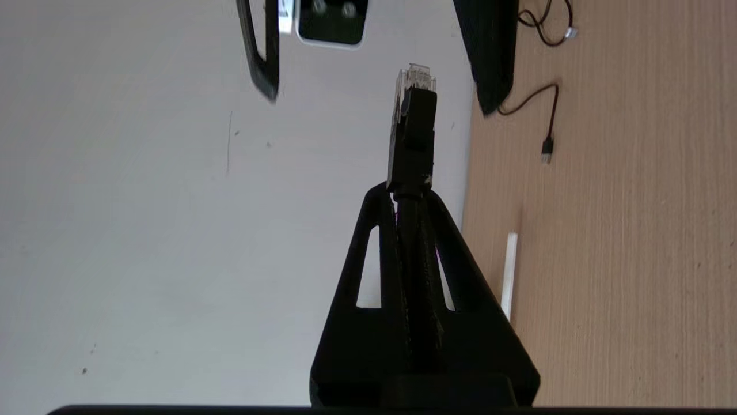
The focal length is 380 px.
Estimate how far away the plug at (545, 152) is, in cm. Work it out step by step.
Real size ≈ 3.3 cm
Edge pixels: (544, 163), (549, 136)
Size in pixels = √((549 − 544)² + (163 − 136)²) = 27 px
Depth = focal length × real size ÷ size in pixels = 380 × 3.3 ÷ 27 = 46.4 cm
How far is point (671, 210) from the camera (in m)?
0.300
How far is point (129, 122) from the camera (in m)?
0.503
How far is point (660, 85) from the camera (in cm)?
32.7
